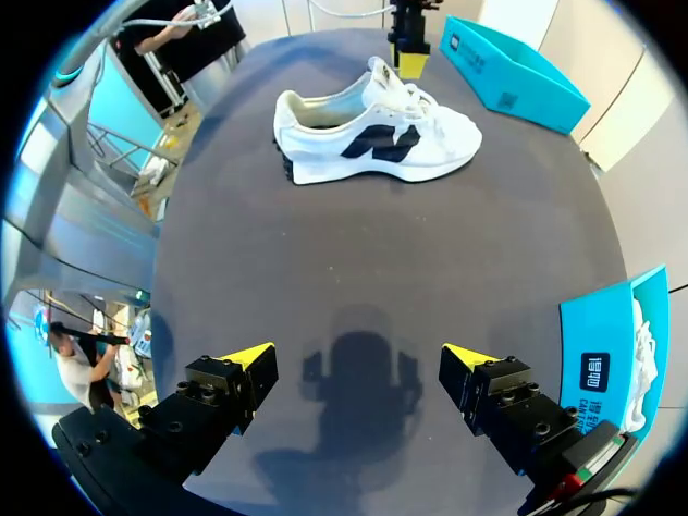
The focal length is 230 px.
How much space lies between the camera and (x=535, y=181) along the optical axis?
0.932 feet

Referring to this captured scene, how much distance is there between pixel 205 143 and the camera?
36.6cm

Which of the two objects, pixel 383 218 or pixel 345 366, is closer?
pixel 345 366

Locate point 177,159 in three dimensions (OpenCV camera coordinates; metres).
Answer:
(-1.440, -0.850, 1.455)

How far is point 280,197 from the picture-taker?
0.997 ft

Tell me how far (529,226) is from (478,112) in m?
0.26

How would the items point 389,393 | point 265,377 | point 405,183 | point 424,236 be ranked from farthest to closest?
point 405,183, point 424,236, point 389,393, point 265,377

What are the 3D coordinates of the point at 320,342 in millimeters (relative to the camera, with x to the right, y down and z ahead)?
(-27, 94, 245)

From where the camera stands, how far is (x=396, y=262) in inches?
10.38

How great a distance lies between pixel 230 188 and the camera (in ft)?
1.05

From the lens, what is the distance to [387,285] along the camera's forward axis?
25.7 cm

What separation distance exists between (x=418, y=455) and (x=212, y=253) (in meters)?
0.38

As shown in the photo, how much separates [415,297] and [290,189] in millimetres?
218

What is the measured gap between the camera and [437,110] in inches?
9.12

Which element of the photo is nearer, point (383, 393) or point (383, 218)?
point (383, 393)

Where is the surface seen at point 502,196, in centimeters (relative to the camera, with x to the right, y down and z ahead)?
(23.9, -9.6, 27.9)

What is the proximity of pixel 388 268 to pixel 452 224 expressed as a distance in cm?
10.5

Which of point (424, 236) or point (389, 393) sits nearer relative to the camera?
point (389, 393)

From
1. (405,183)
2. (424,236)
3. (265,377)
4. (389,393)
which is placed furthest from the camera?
(405,183)

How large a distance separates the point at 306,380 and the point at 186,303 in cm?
20.3

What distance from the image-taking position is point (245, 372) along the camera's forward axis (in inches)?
3.08

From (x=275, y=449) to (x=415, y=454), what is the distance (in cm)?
17.5

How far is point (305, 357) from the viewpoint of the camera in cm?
24.1
